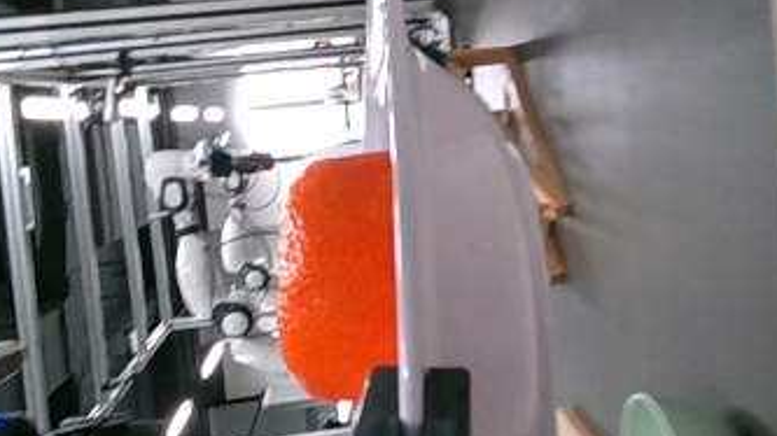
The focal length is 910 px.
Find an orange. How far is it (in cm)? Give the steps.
Location: (339, 299)
Endpoints: (337, 157), (337, 399)
Span in pixels = 399 - 157 = 242 px
Actual span ~ 5.7 cm
Distance = focal length * actual span / span in pixels = 910 * 5.7 / 242 = 21.4 cm
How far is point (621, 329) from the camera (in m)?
0.78
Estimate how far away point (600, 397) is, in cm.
86.8
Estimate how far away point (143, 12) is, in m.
1.40
